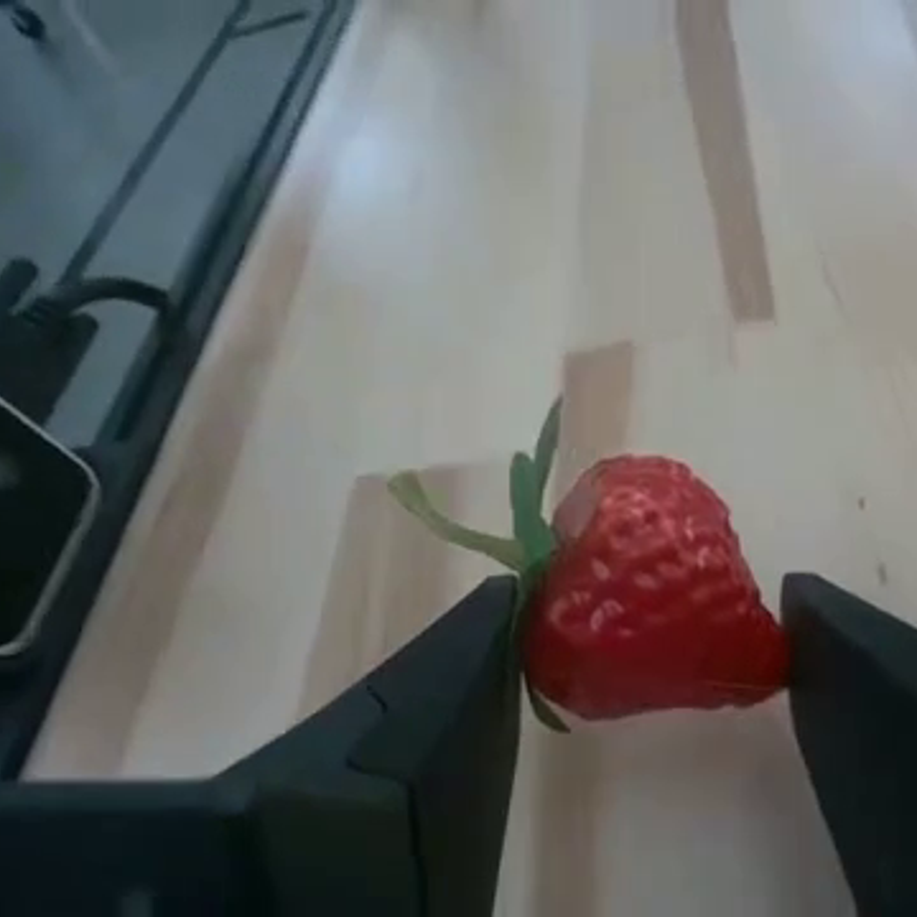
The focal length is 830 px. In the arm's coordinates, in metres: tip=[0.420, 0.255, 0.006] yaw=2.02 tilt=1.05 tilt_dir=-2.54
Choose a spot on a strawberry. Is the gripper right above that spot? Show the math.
Strawberry: at (645, 592)
Spot straight below the gripper: (654, 605)
Offset right in the image ≈ 0.000 m
Offset up in the image ≈ -0.004 m
Image right, in the arm's axes = (cos(yaw), sin(yaw)) = (cos(2.02), sin(2.02)) = (-0.434, 0.901)
Image up, in the arm's axes = (-sin(yaw), cos(yaw)) = (-0.901, -0.434)
Move = offset right * image right + offset up * image up = 0.000 * (-0.434, 0.901) + (-0.004) * (-0.901, -0.434) = (0.004, 0.002) m
Goal = tip + move = (0.420, 0.255) + (0.004, 0.002) = (0.424, 0.257) m
Distance to move = sqrt(0.004^2 + 0.002^2) = 0.004 m
Lined up (within 0.02 m)? 0.004 < 0.02, so yes
